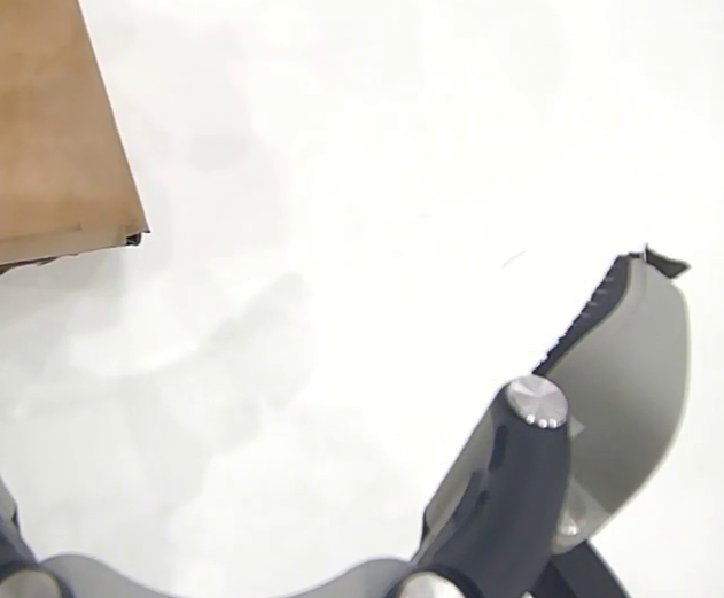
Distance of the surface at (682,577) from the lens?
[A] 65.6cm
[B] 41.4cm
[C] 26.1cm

[B]

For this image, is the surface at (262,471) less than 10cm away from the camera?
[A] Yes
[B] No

[B]

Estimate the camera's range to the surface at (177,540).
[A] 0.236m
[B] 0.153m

[A]

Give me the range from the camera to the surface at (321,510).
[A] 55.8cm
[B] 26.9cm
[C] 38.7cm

[B]

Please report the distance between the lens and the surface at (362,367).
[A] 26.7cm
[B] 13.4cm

[A]

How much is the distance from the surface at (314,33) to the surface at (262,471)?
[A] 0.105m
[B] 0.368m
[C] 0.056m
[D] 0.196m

[D]

